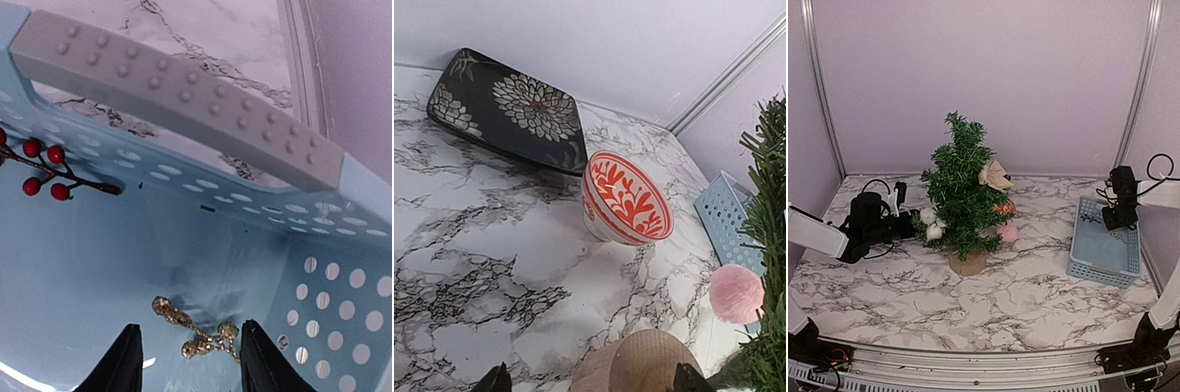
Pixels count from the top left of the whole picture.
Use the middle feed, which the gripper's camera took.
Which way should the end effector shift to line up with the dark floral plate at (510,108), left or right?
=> Left, as far as I can tell.
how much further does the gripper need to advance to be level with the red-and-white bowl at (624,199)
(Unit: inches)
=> 11.0in.
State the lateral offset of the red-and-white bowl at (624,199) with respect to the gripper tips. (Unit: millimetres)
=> About 40mm to the right, I think.
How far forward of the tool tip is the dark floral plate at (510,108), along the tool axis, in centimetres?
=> The dark floral plate at (510,108): 32.8cm.
